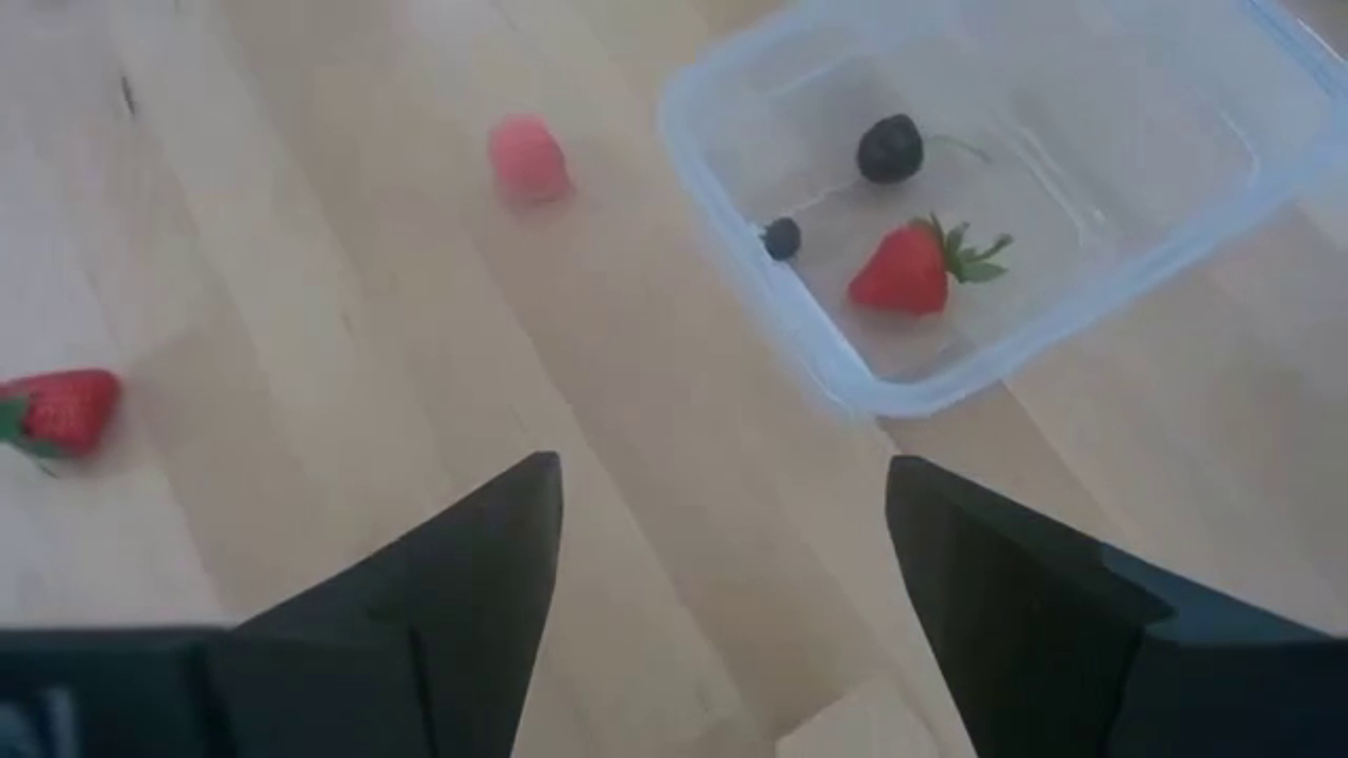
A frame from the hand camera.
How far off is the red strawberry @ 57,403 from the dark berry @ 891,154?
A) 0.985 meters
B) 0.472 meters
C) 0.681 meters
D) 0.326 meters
D) 0.326 meters
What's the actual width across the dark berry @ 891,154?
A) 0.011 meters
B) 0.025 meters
B) 0.025 meters
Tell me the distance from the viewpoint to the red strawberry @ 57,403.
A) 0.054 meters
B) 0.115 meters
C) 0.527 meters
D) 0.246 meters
D) 0.246 meters
